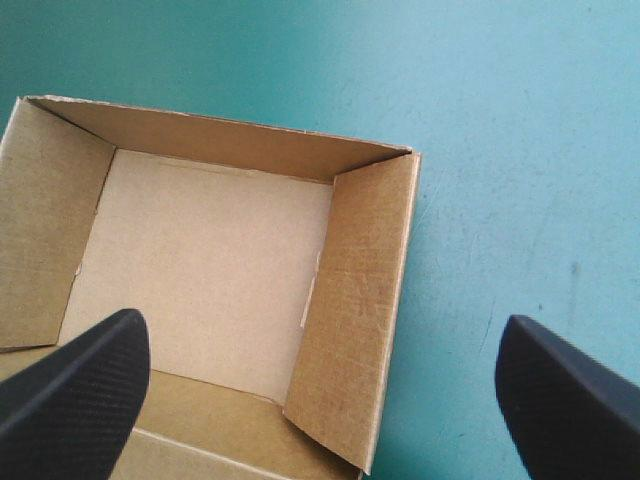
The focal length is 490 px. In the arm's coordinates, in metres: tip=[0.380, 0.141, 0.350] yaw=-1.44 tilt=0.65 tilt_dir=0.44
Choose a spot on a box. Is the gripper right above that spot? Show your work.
Box: at (254, 240)
Going straight down, the gripper lands at: (380, 347)
Error right in the picture ≈ -0.109 m
Error up in the picture ≈ 0.081 m
Picture right, in the arm's axes = (cos(yaw), sin(yaw)) = (cos(-1.44), sin(-1.44)) = (0.130, -0.991)
Picture up, in the arm's axes = (-sin(yaw), cos(yaw)) = (0.991, 0.130)
Move = error right × picture right + error up × picture up = -0.109 × (0.130, -0.991) + 0.081 × (0.991, 0.130) = (0.066, 0.119) m
Target = tip + move = (0.380, 0.141) + (0.066, 0.119) = (0.446, 0.260) m
Distance to move = √(0.066² + 0.119²) = 0.136 m
Lined up (within 0.02 m)? 0.136 ≥ 0.02, so no
